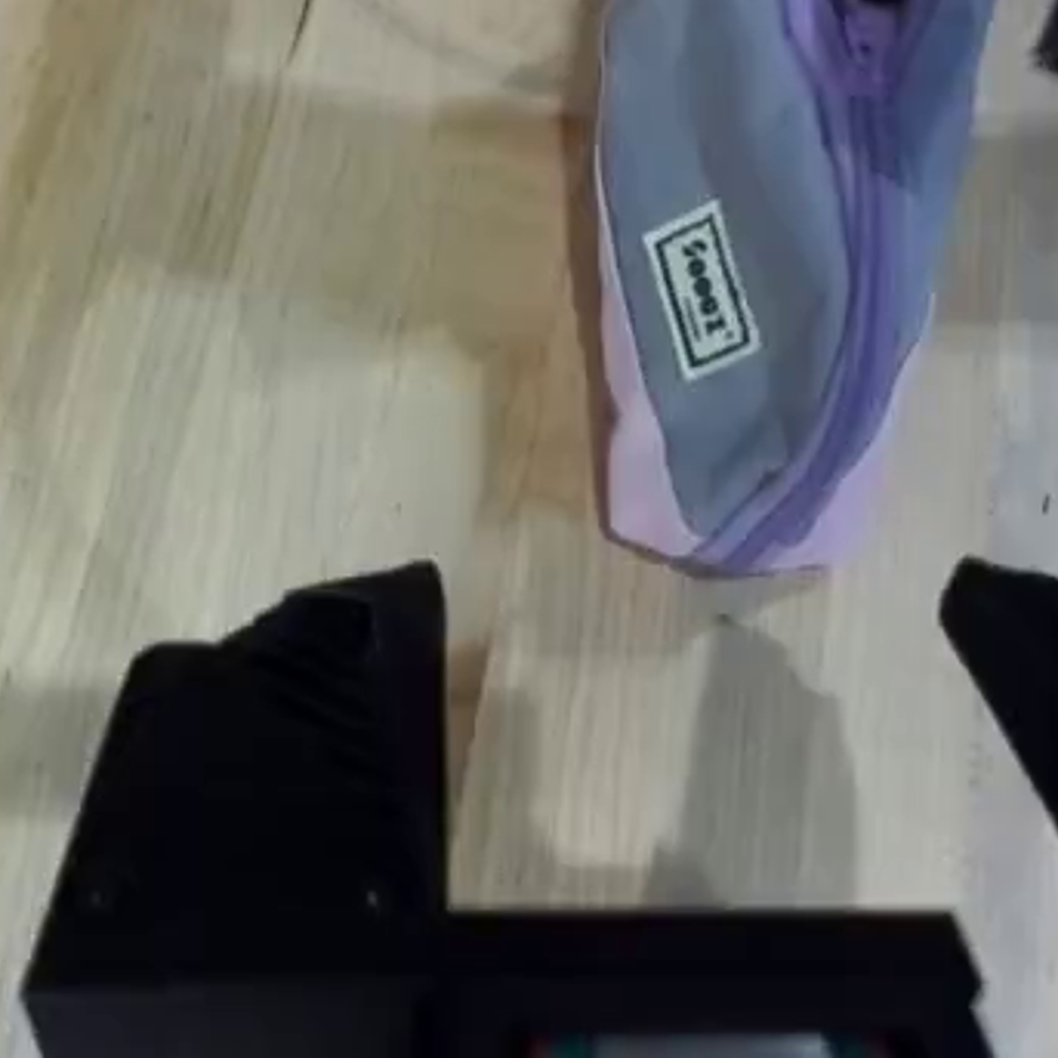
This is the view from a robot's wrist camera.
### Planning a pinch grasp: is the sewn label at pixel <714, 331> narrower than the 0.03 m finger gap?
Yes

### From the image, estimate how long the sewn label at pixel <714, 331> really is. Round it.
0.04 m

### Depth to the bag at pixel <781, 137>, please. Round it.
0.25 m

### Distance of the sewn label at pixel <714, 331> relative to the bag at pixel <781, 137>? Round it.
0.05 m

